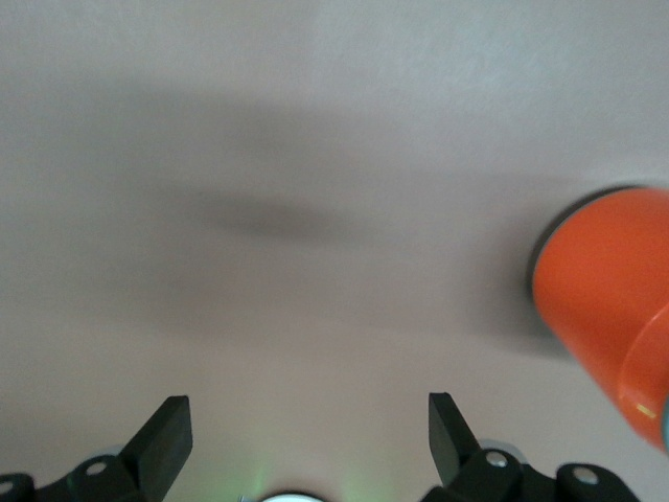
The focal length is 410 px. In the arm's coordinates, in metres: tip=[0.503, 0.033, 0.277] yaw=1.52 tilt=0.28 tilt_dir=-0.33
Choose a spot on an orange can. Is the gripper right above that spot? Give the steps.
Orange can: pixel (600, 260)
Where the gripper would land: (345, 208)
Gap right in the picture ≈ 0.216 m
Gap up in the picture ≈ -0.016 m
Picture right, in the arm's axes = (cos(yaw), sin(yaw)) = (cos(1.52), sin(1.52)) = (0.051, 0.999)
Picture up, in the arm's axes = (-sin(yaw), cos(yaw)) = (-0.999, 0.051)
Move = gap right * picture right + gap up * picture up = 0.216 * (0.051, 0.999) + (-0.016) * (-0.999, 0.051) = (0.027, 0.215) m
New position = tip + move = (0.503, 0.033) + (0.027, 0.215) = (0.530, 0.248) m
Length of the move = sqrt(0.027^2 + 0.215^2) = 0.217 m
Lined up (within 0.02 m)? 0.217 >= 0.02, so no
